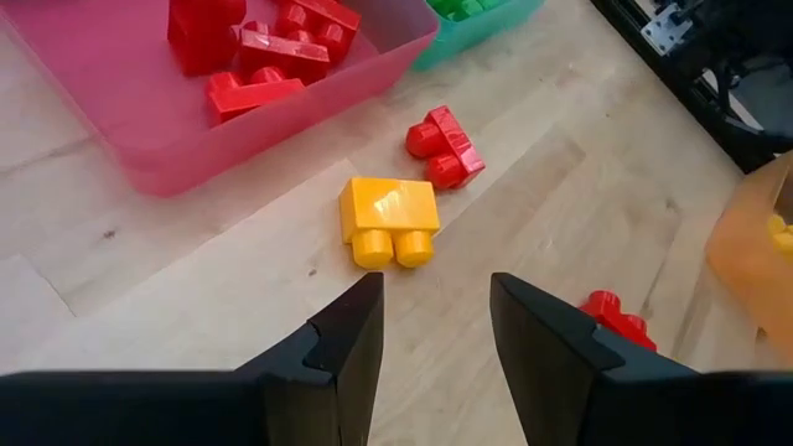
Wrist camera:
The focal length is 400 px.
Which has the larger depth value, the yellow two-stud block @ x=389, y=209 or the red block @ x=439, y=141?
The red block is the more distant one.
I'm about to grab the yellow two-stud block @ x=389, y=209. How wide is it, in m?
It measures about 0.069 metres.
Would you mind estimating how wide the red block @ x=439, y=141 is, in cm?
I'd say 3.8 centimetres.
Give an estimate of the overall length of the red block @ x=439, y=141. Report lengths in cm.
It's about 6.3 centimetres long.
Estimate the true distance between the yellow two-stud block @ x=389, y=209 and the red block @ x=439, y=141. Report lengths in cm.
About 8.7 centimetres, straight-line.
